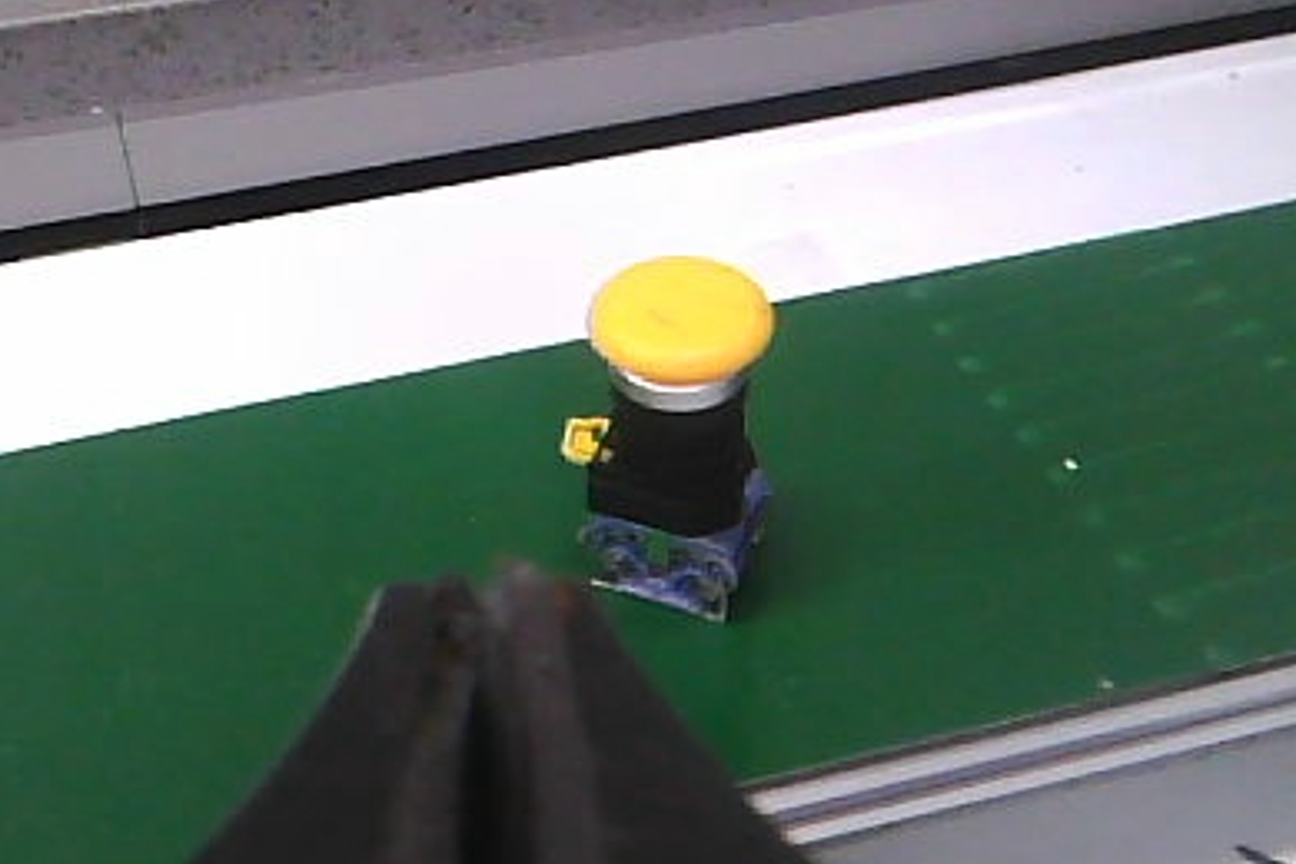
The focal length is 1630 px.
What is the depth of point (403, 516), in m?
0.39
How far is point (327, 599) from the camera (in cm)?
37.1
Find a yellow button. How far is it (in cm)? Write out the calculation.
Pixel: (679, 320)
Endpoints: (589, 320), (772, 320)
Span in the image = 772 - 589 = 183 px
True span ~ 3.6 cm
Depth = focal length * true span / span in the image = 1630 * 3.6 / 183 = 32.1 cm
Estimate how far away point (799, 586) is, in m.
0.36
